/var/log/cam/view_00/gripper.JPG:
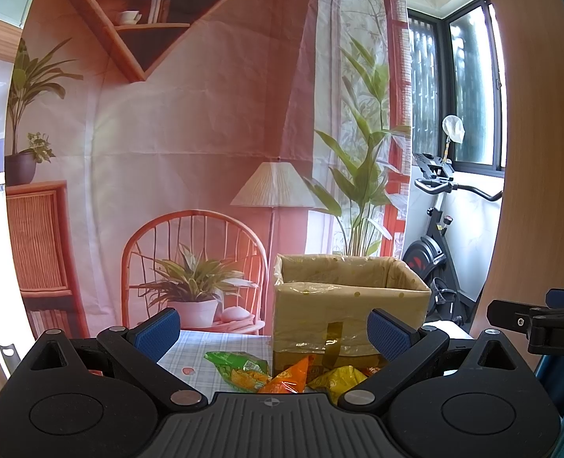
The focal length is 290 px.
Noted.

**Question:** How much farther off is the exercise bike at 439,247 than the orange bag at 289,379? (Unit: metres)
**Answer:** Relative to the orange bag at 289,379, the exercise bike at 439,247 is further back by 1.05 meters.

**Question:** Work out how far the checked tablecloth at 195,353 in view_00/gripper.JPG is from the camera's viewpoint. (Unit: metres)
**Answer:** From the lens, the checked tablecloth at 195,353 in view_00/gripper.JPG is about 0.61 meters away.

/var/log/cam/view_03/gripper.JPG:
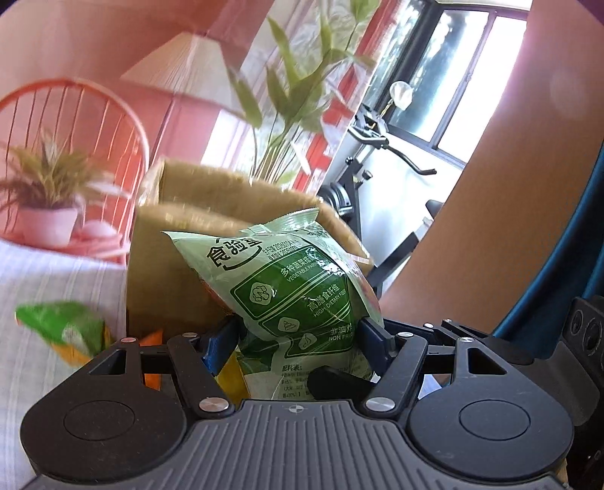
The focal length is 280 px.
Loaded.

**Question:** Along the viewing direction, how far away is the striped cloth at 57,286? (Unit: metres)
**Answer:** The striped cloth at 57,286 lies at roughly 0.33 meters from the camera.

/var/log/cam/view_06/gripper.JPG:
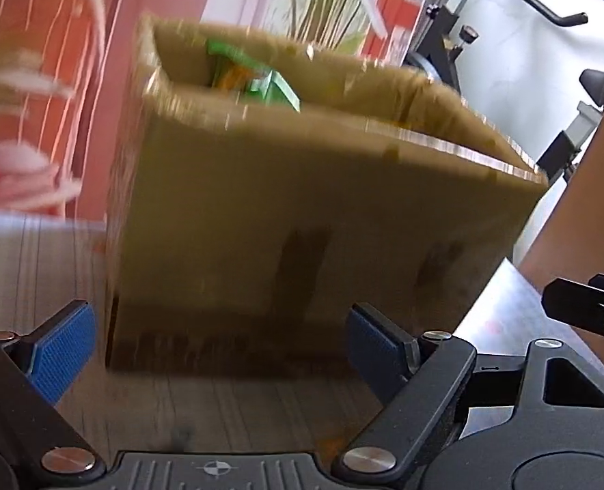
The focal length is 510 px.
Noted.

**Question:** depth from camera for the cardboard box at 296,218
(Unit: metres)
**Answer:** The cardboard box at 296,218 lies at roughly 0.30 meters from the camera.

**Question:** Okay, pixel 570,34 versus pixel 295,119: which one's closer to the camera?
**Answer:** Looking at pixel 570,34 and pixel 295,119, the camera sits closer to pixel 295,119.

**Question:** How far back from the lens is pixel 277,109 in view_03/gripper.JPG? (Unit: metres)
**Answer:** In camera coordinates, pixel 277,109 in view_03/gripper.JPG has a depth of 0.58 meters.

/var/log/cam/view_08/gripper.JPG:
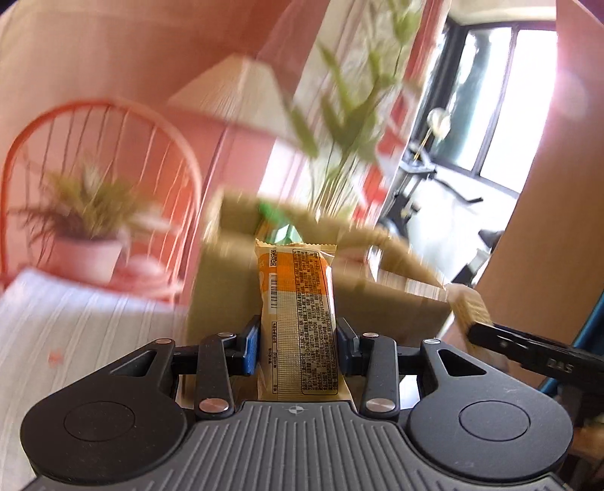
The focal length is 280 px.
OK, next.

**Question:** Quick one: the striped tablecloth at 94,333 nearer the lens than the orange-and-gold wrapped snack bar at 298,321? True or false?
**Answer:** False.

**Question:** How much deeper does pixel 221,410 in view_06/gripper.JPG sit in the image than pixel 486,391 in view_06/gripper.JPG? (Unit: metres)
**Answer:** With pixel 486,391 in view_06/gripper.JPG set to zero depth, pixel 221,410 in view_06/gripper.JPG sits at 0.27 meters.

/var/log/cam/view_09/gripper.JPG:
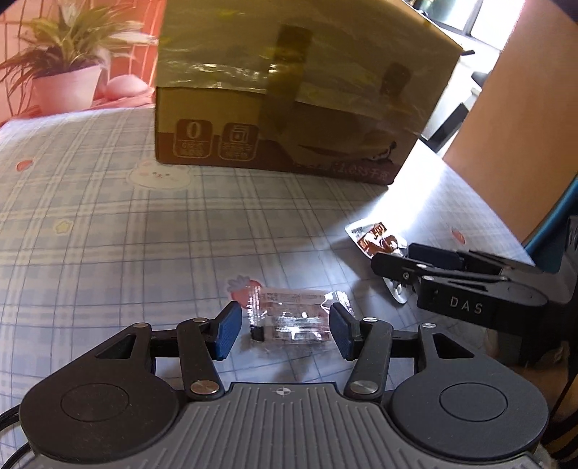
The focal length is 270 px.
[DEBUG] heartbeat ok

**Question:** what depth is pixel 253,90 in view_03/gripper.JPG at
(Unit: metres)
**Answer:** Pixel 253,90 in view_03/gripper.JPG lies at roughly 0.52 meters from the camera.

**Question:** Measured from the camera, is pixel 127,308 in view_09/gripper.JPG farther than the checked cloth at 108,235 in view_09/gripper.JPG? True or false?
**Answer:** False.

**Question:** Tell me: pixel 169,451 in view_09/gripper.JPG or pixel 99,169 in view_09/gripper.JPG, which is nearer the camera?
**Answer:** Comparing pixel 169,451 in view_09/gripper.JPG and pixel 99,169 in view_09/gripper.JPG, the smaller distance from the camera belongs to pixel 169,451 in view_09/gripper.JPG.

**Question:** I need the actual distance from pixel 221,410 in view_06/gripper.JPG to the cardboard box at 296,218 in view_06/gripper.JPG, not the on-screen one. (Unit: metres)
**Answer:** A straight line from pixel 221,410 in view_06/gripper.JPG to the cardboard box at 296,218 in view_06/gripper.JPG would be 0.16 meters long.

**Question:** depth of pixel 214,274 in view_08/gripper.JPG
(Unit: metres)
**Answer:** Pixel 214,274 in view_08/gripper.JPG lies at roughly 0.22 meters from the camera.

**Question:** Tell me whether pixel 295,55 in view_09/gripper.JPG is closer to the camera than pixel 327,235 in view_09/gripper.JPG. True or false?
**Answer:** True.

